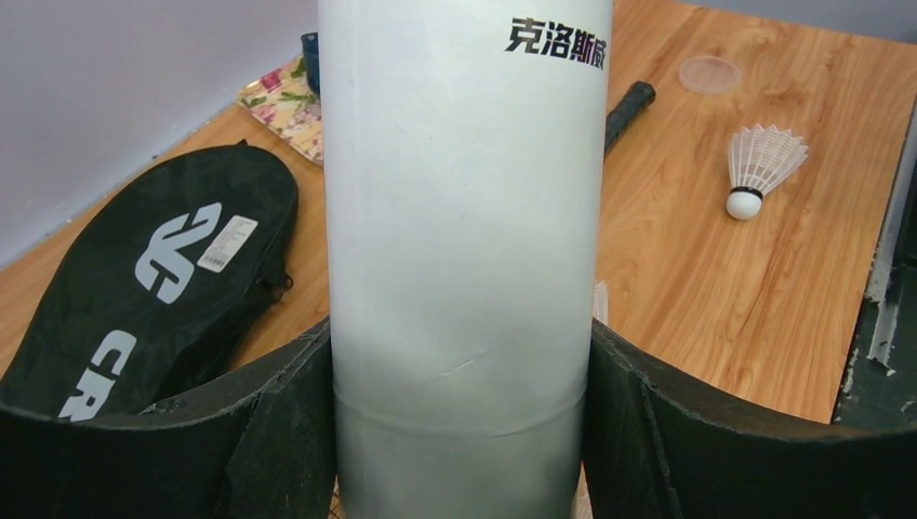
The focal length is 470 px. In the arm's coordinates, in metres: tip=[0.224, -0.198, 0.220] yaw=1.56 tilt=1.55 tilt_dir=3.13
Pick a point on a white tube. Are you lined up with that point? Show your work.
White tube: pixel (466, 116)
Spot straight below the gripper: (462, 318)
Error right in the picture: about 0.012 m
Error up in the picture: about -0.009 m (as if seen from straight overhead; perspective puts the point's pixel above the landing spot)
Picture right, in the arm's axes = (cos(yaw), sin(yaw)) = (cos(1.56), sin(1.56)) = (0.011, 1.000)
Picture up, in the arm's axes = (-sin(yaw), cos(yaw)) = (-1.000, 0.011)
Move = error right * picture right + error up * picture up = 0.012 * (0.011, 1.000) + (-0.009) * (-1.000, 0.011) = (0.009, 0.012) m
Goal = tip + move = (0.224, -0.198) + (0.009, 0.012) = (0.233, -0.186) m
Distance to move = sqrt(0.009^2 + 0.012^2) = 0.015 m
Lined up (within 0.02 m)? 0.015 < 0.02, so yes
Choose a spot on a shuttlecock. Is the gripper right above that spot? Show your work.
Shuttlecock: pixel (769, 154)
Spot straight below the gripper: (462, 318)
Error right in the picture: about 0.242 m
Error up in the picture: about 0.245 m
Picture right, in the arm's axes = (cos(yaw), sin(yaw)) = (cos(1.56), sin(1.56)) = (0.011, 1.000)
Picture up, in the arm's axes = (-sin(yaw), cos(yaw)) = (-1.000, 0.011)
Move = error right * picture right + error up * picture up = 0.242 * (0.011, 1.000) + 0.245 * (-1.000, 0.011) = (-0.242, 0.245) m
Goal = tip + move = (0.224, -0.198) + (-0.242, 0.245) = (-0.018, 0.047) m
Distance to move = sqrt((-0.242)^2 + 0.245^2) = 0.344 m
Lined up (within 0.02 m)? 0.344 >= 0.02, so no
